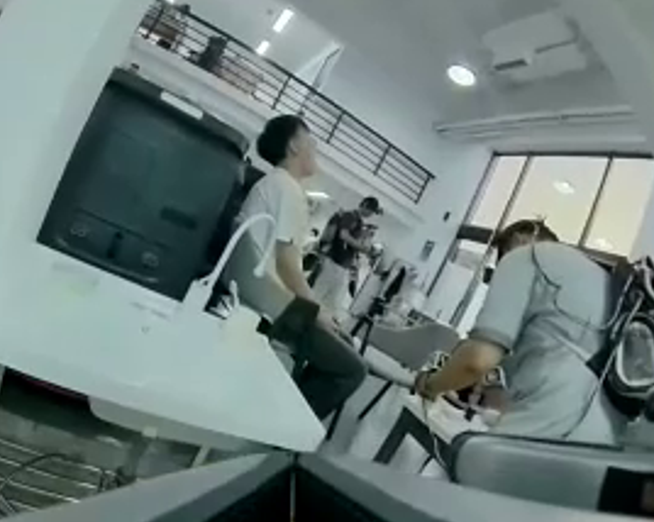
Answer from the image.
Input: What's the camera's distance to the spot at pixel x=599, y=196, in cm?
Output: 449.4 cm
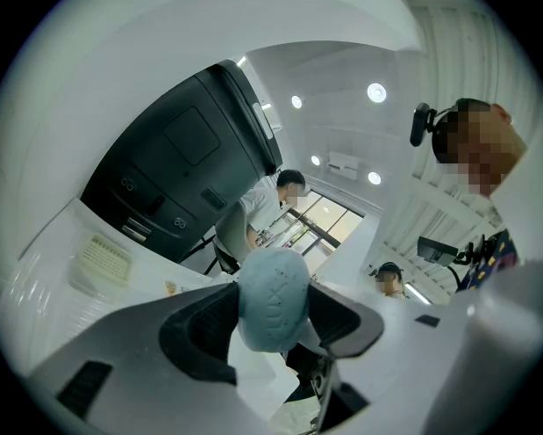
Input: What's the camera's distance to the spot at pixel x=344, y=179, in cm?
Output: 479.2 cm
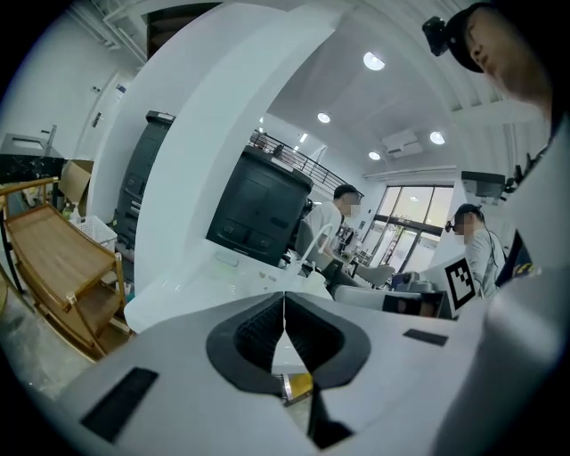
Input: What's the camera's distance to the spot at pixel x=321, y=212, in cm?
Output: 101.9 cm
